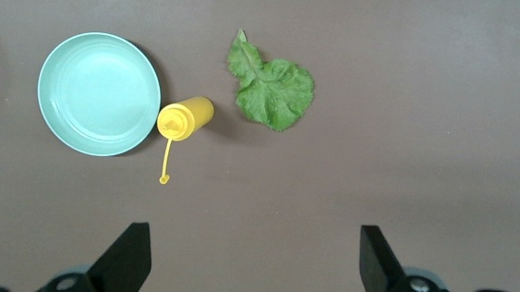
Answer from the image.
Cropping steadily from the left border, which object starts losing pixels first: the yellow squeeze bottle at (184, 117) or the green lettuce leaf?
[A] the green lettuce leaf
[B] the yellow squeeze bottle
B

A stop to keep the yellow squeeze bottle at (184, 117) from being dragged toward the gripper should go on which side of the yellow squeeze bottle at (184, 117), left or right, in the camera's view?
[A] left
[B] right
B

